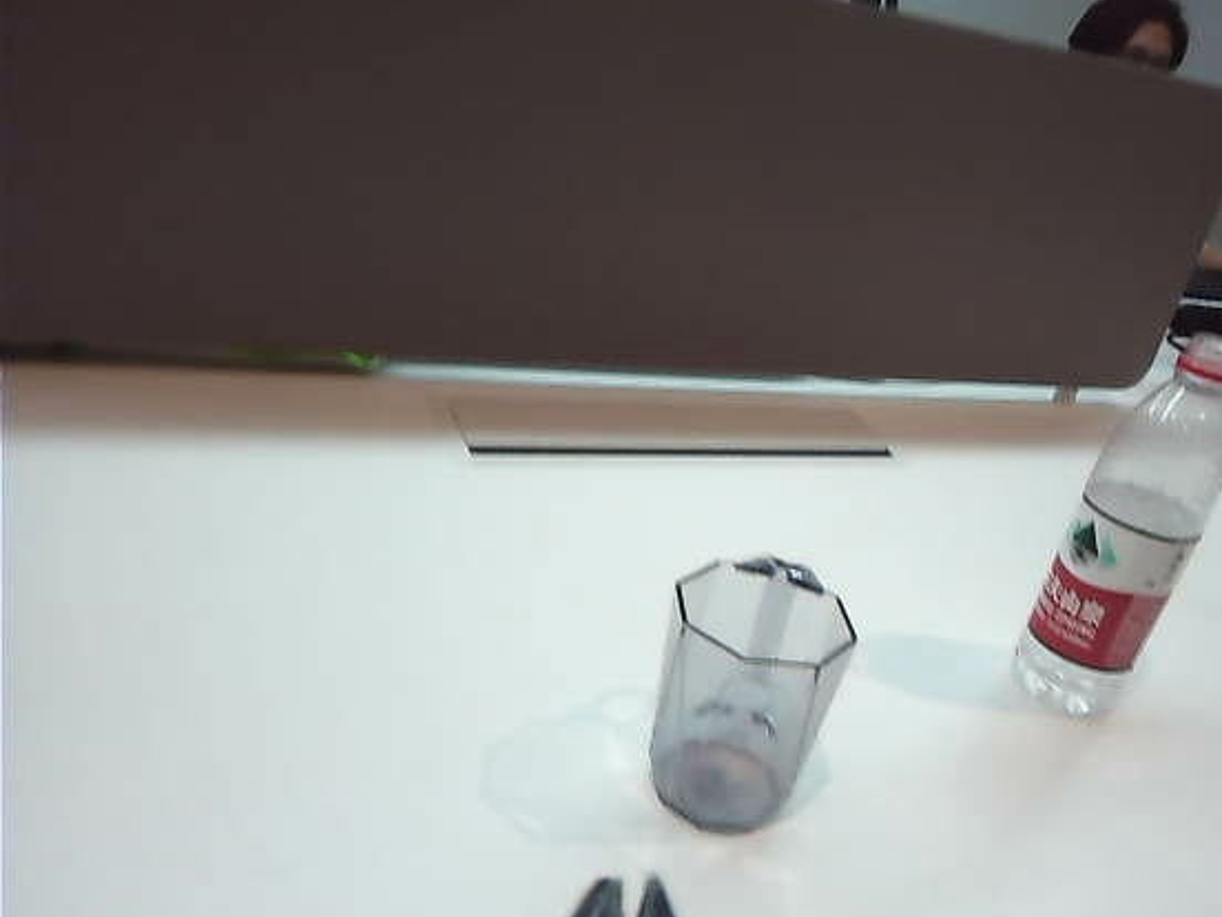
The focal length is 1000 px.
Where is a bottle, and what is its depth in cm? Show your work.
Pixel: (1158, 475)
Edge pixels: (1058, 707), (1216, 339)
Span in pixels = √((1216 − 1058)² + (707 − 339)²) = 400 px
Actual span ≈ 22.6 cm
Depth = focal length × actual span / span in pixels = 1000 × 22.6 / 400 = 56.5 cm
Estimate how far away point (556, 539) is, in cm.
65.6
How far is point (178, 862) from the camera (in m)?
0.387
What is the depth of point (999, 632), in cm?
66.7
